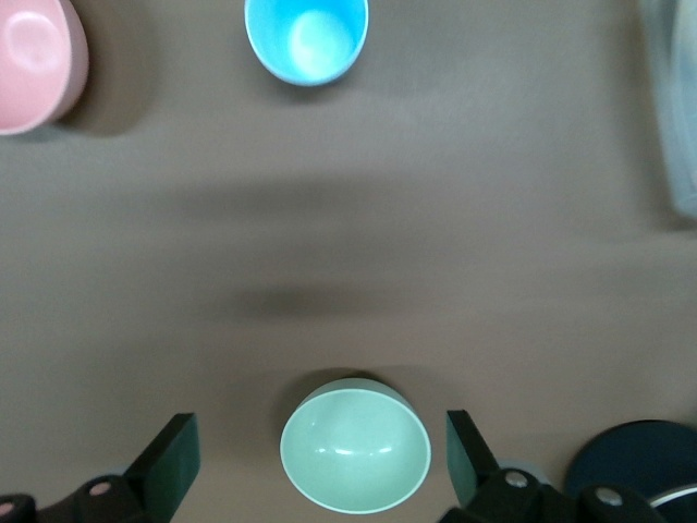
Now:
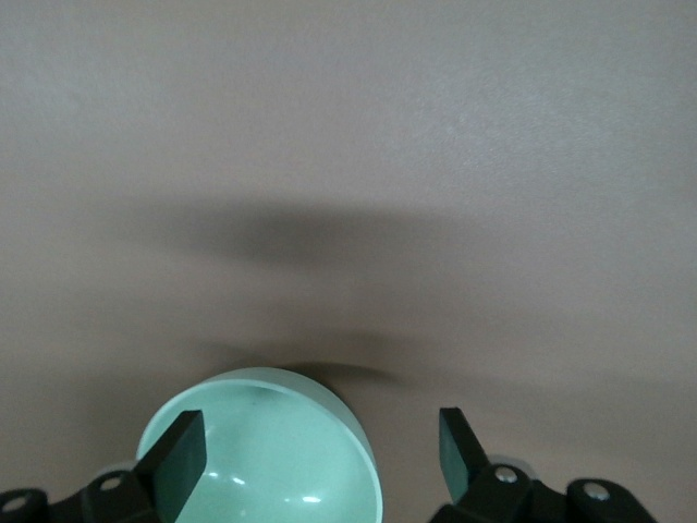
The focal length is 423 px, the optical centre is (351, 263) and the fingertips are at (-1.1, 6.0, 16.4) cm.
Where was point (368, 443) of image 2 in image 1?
[415, 408]
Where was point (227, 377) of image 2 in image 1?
[318, 392]
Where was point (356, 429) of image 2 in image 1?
[407, 402]
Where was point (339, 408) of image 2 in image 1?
[393, 392]
